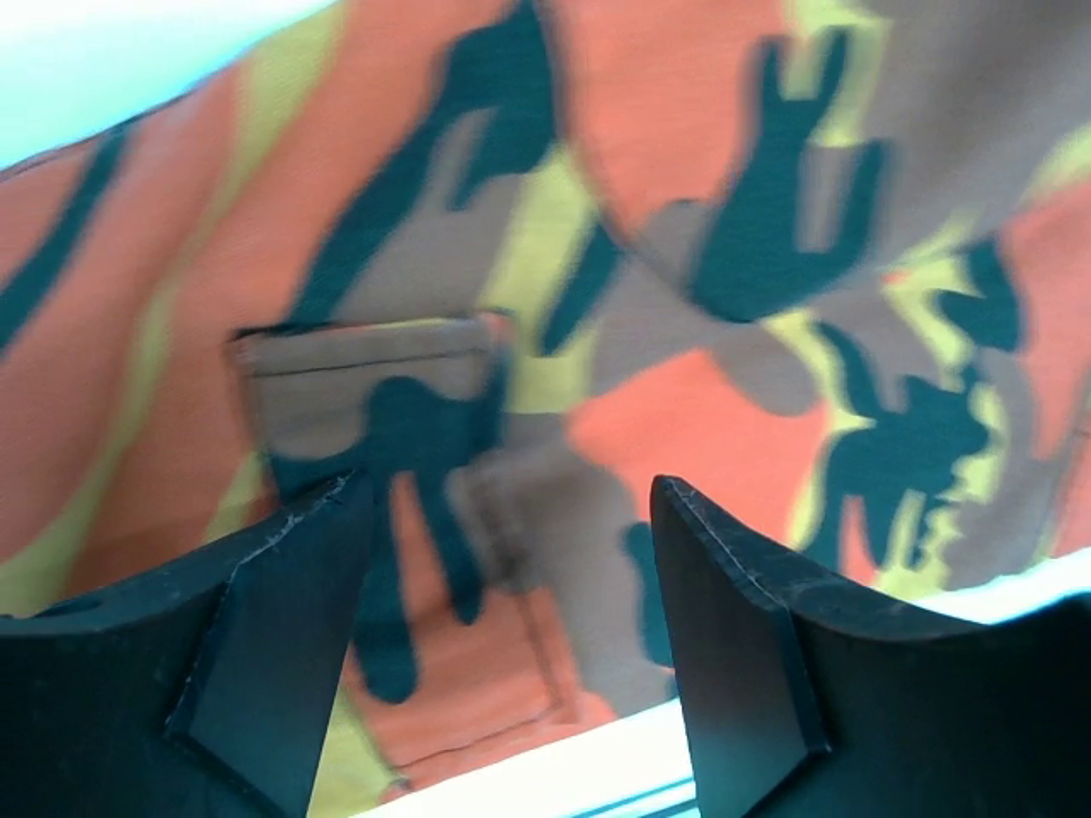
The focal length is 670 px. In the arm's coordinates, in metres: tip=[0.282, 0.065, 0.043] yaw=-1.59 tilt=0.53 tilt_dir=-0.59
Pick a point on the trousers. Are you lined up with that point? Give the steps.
Trousers: at (684, 258)
Spot straight below the gripper: (487, 449)
Gap right in the picture ≈ 0.052 m
Gap up in the picture ≈ 0.043 m
Picture right, in the arm's axes = (cos(yaw), sin(yaw)) = (cos(-1.59), sin(-1.59)) = (-0.019, -1.000)
Picture up, in the arm's axes = (-sin(yaw), cos(yaw)) = (1.000, -0.019)
Move = gap right × picture right + gap up × picture up = 0.052 × (-0.019, -1.000) + 0.043 × (1.000, -0.019) = (0.042, -0.053) m
New position = tip + move = (0.282, 0.065) + (0.042, -0.053) = (0.324, 0.012) m
Distance to move = √(0.042² + (-0.053)²) = 0.068 m
Lined up (within 0.02 m)? 0.068 ≥ 0.02, so no
